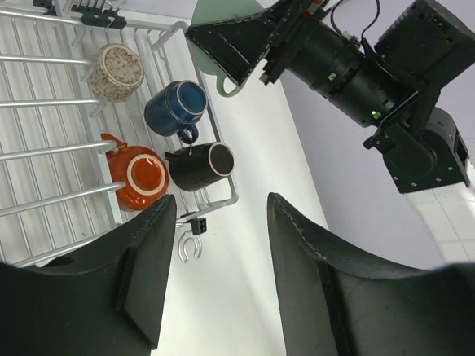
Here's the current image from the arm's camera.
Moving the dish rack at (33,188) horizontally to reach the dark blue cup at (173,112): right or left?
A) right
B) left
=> A
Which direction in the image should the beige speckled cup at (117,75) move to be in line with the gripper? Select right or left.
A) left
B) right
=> B
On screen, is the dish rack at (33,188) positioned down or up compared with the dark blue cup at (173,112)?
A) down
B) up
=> A
